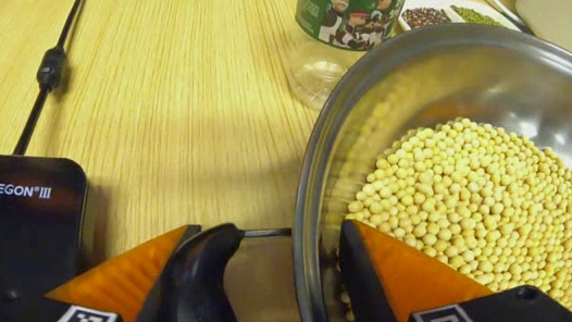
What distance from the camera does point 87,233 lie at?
0.14 metres

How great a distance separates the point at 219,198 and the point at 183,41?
15.6cm

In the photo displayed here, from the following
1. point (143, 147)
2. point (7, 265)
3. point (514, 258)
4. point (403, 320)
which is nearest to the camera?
point (403, 320)

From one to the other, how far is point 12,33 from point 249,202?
29.8 cm

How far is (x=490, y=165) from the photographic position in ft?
0.64

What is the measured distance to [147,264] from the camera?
0.12 m

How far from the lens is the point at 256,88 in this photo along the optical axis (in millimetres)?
241

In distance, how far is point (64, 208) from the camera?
0.424ft

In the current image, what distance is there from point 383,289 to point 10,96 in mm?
276

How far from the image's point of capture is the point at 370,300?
96mm

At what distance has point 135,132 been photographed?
0.21 meters

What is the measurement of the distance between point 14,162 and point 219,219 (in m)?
0.11

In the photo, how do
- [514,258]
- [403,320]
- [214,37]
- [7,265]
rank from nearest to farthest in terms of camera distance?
[403,320]
[7,265]
[514,258]
[214,37]

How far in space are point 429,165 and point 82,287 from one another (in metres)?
0.18

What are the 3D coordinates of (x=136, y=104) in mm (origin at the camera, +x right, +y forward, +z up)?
(-101, 218, 39)

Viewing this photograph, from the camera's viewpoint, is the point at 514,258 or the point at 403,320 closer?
the point at 403,320

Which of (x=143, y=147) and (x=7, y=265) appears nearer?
(x=7, y=265)

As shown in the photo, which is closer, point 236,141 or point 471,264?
point 471,264

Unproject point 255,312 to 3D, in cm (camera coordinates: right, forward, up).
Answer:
(-1.3, 16.1, -8.9)

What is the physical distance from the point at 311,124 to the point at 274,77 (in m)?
0.05

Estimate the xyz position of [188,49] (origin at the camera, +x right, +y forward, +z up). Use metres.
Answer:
(-0.078, 0.254, 0.098)

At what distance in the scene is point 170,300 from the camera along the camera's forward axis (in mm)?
99

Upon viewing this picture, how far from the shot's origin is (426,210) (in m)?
0.17
